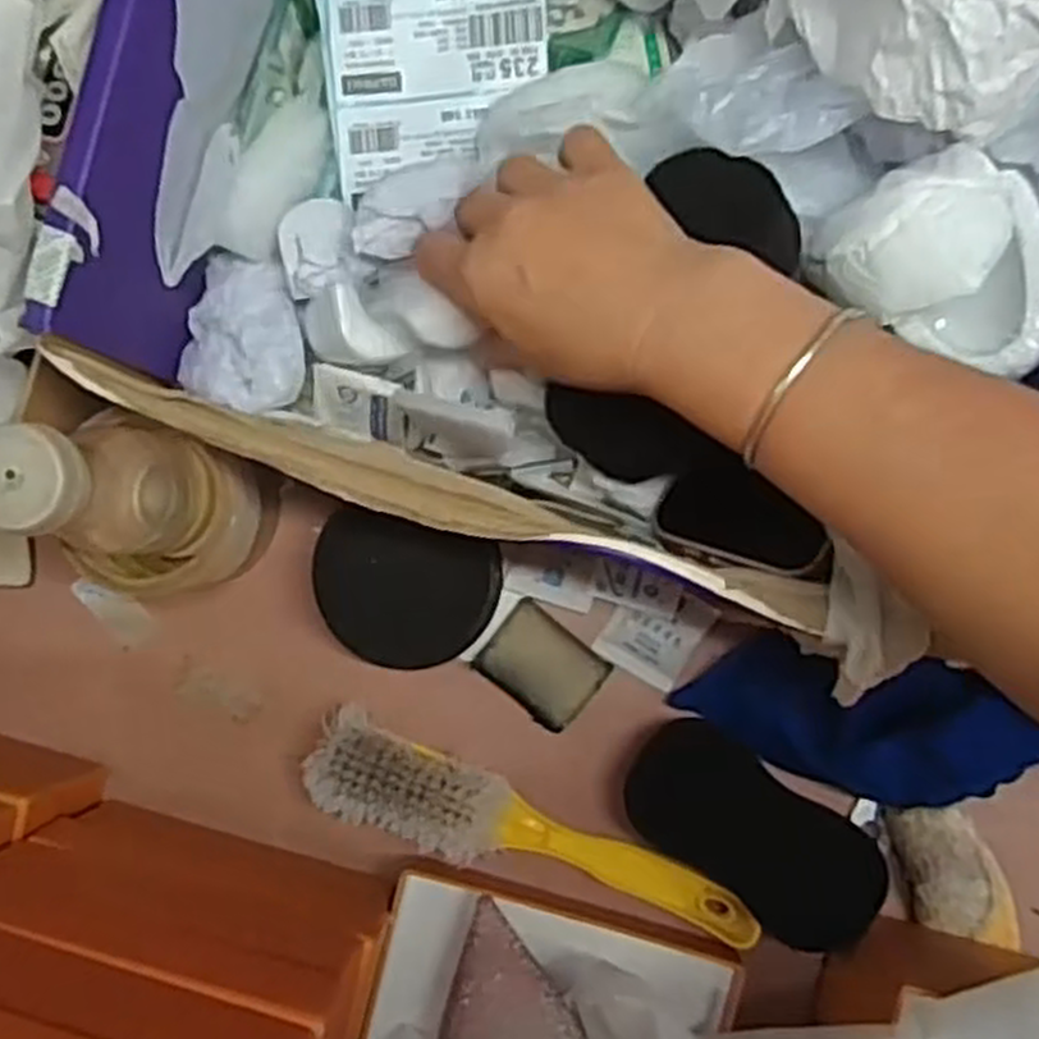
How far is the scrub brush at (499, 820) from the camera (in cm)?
51.8
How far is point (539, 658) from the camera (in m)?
0.525
